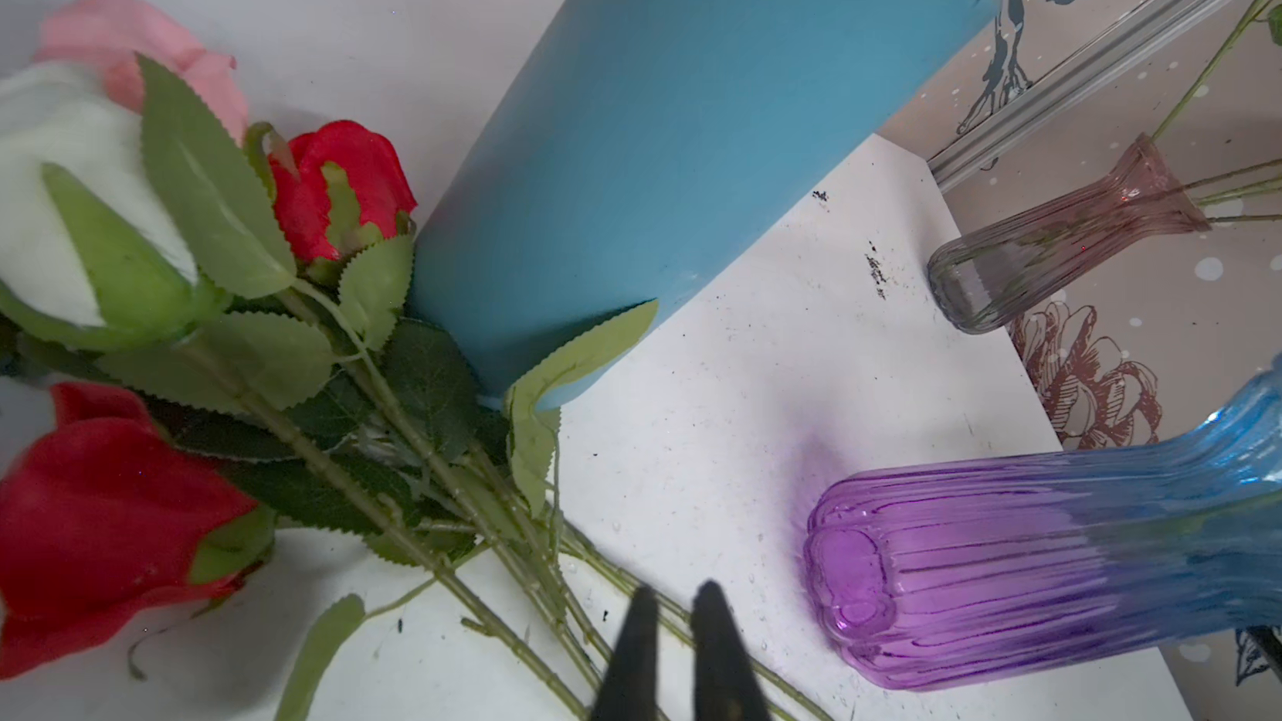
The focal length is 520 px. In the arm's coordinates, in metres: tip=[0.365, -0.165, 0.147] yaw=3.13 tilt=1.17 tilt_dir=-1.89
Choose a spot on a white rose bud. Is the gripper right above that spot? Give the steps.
White rose bud: pixel (56, 232)
Going straight down, the gripper lands at: (442, 654)
Offset right in the image ~ -0.118 m
Offset up in the image ~ 0.063 m
Image right, in the arm's axes = (cos(yaw), sin(yaw)) = (cos(3.13), sin(3.13)) = (-1.000, 0.012)
Image up, in the arm's axes = (-sin(yaw), cos(yaw)) = (-0.012, -1.000)
Move = offset right * image right + offset up * image up = -0.118 * (-1.000, 0.012) + 0.063 * (-0.012, -1.000) = (0.117, -0.064) m
Target = tip + move = (0.365, -0.165) + (0.117, -0.064) = (0.482, -0.229) m
Length of the move = sqrt(0.117**2 + (-0.064)**2) = 0.133 m
Lined up (within 0.02 m)? 0.133 >= 0.02, so no
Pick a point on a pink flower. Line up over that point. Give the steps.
Pink flower: pixel (108, 25)
Going straight down, the gripper lands at: (442, 654)
Offset right in the image ~ -0.139 m
Offset up in the image ~ 0.126 m
Image right, in the arm's axes = (cos(yaw), sin(yaw)) = (cos(3.13), sin(3.13)) = (-1.000, 0.012)
Image up, in the arm's axes = (-sin(yaw), cos(yaw)) = (-0.012, -1.000)
Move = offset right * image right + offset up * image up = -0.139 * (-1.000, 0.012) + 0.126 * (-0.012, -1.000) = (0.137, -0.128) m
Target = tip + move = (0.365, -0.165) + (0.137, -0.128) = (0.502, -0.293) m
Length of the move = sqrt(0.137**2 + (-0.128)**2) = 0.187 m
Already lined up (within 0.02 m)? 0.187 >= 0.02, so no
